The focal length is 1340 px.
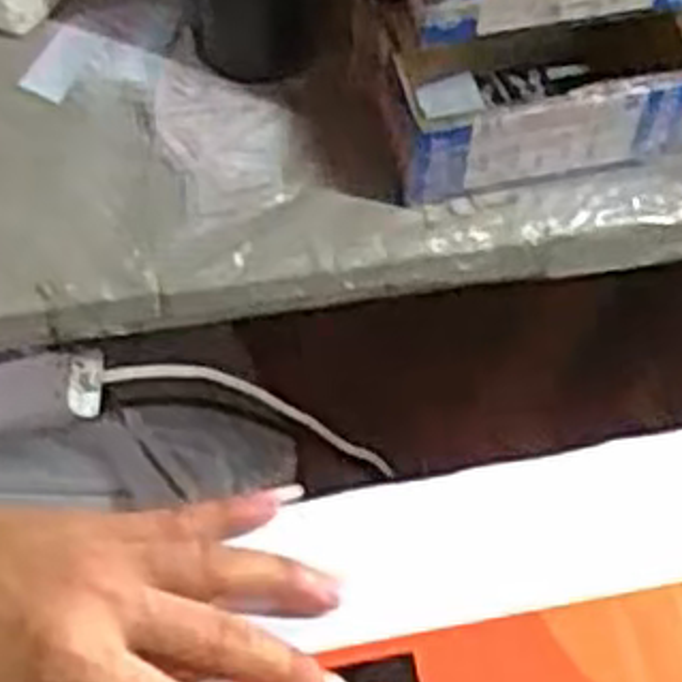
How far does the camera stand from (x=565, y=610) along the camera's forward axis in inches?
19.68

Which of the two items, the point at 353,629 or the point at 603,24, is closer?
the point at 353,629

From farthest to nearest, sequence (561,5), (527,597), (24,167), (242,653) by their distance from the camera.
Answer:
(24,167) > (561,5) > (527,597) > (242,653)

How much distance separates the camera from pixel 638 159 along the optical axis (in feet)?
2.485

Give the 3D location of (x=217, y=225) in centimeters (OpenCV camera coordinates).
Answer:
(-6.9, -6.4, 74.4)

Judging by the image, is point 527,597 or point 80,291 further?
point 80,291

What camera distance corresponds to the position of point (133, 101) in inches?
30.43

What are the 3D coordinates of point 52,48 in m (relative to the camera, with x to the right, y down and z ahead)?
(-0.173, -0.175, 0.787)

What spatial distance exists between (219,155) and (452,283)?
0.499 ft

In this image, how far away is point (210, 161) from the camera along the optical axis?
0.763m

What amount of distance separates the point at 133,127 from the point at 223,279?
0.115 metres

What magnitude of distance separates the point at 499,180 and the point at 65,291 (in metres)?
0.243

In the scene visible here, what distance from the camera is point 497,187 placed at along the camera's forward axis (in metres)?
0.744

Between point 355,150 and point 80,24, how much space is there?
0.195 meters

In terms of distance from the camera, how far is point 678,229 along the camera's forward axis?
760 millimetres

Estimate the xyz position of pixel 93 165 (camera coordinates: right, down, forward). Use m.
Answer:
(-0.141, -0.099, 0.752)

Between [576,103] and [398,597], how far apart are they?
11.67 inches

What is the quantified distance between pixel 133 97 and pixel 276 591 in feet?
1.247

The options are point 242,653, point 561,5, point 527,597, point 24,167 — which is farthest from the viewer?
point 24,167

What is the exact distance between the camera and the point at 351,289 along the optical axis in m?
0.737

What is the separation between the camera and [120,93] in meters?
0.775

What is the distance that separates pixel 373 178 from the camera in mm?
754

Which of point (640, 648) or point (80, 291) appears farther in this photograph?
point (80, 291)
